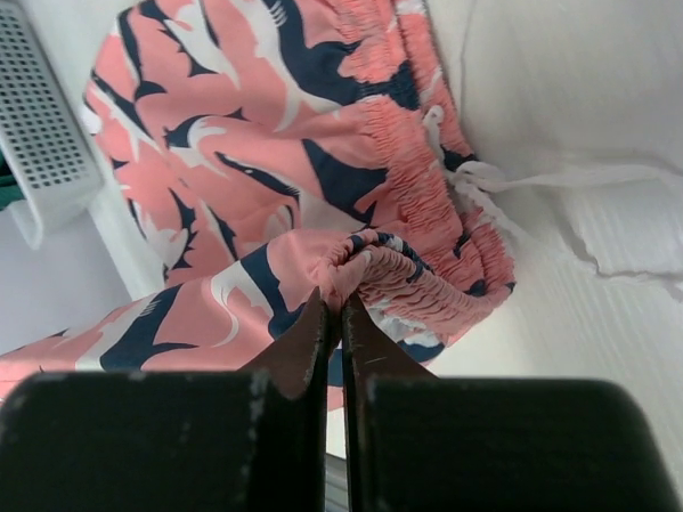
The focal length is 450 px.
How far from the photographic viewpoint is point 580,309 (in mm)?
211

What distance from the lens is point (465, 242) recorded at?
23.4 cm

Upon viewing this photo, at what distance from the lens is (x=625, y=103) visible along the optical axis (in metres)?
0.170

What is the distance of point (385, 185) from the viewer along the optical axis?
0.815 feet

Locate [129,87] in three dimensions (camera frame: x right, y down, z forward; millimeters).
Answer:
(-204, -162, 419)

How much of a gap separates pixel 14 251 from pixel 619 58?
918 mm

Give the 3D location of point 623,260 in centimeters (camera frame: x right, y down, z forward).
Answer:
(12.2, 0.2, 19.0)

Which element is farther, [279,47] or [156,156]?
[156,156]

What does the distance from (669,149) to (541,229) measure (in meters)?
0.061

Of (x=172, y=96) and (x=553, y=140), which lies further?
(x=172, y=96)

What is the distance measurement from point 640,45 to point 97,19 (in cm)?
52.4

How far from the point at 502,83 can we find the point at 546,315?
0.378 ft

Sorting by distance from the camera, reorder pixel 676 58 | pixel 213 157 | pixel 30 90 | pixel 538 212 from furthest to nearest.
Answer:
pixel 30 90 → pixel 213 157 → pixel 538 212 → pixel 676 58

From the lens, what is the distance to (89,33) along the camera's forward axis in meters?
0.502

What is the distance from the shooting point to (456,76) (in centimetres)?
21.5

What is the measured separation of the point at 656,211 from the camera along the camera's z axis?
17.5 cm

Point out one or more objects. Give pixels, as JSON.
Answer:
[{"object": "elastic band", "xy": [424, 205]}]

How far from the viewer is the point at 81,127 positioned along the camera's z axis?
64.3 centimetres
